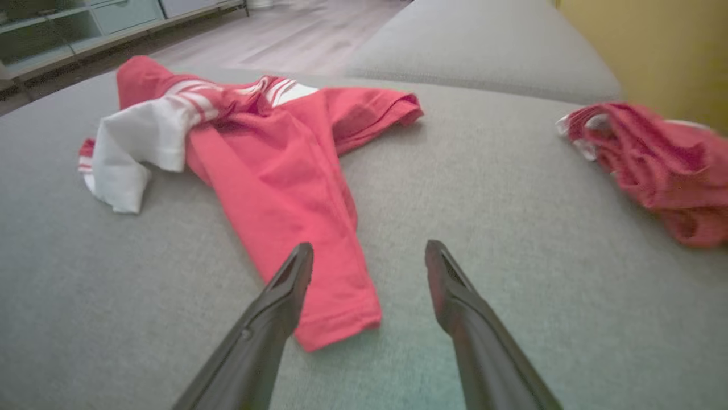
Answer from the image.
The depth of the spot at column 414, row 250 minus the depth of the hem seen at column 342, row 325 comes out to 3.7 cm.
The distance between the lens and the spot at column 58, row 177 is 25.0 cm.
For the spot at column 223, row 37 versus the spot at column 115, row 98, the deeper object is the spot at column 223, row 37.
